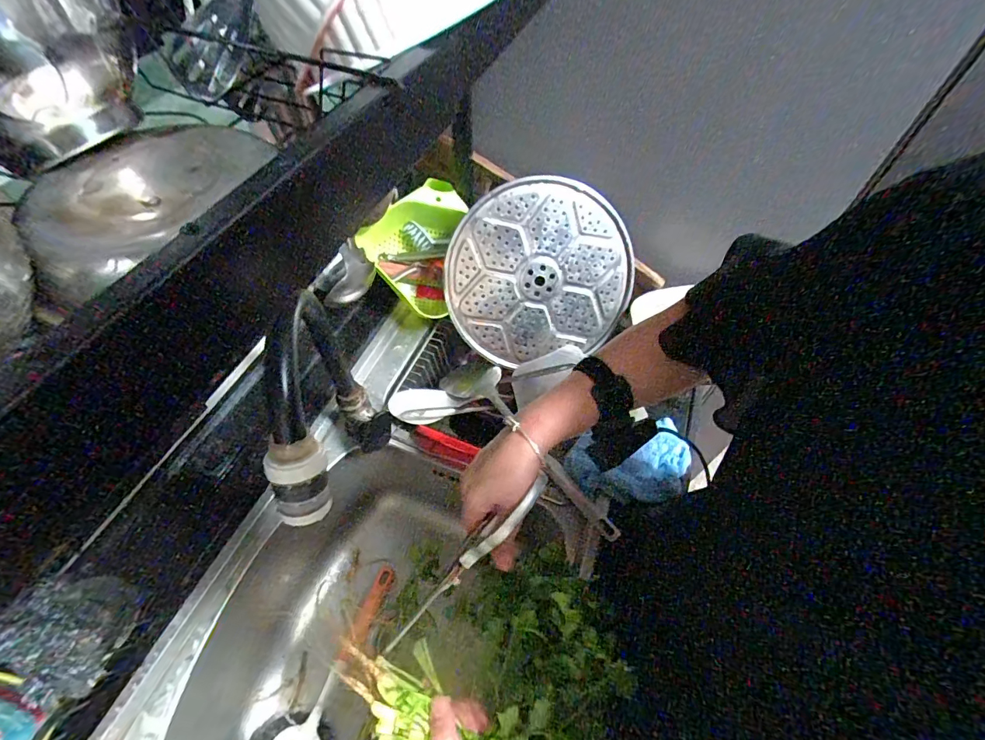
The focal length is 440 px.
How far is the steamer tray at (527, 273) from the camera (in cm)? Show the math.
Endpoints: (515, 180), (513, 370)
True size ≈ 30.1 cm
Apparent size = √((515 - 513)² + (370 - 180)²) = 190 px
Distance = focal length · true size / apparent size = 440 · 30.1 / 190 = 69.7 cm
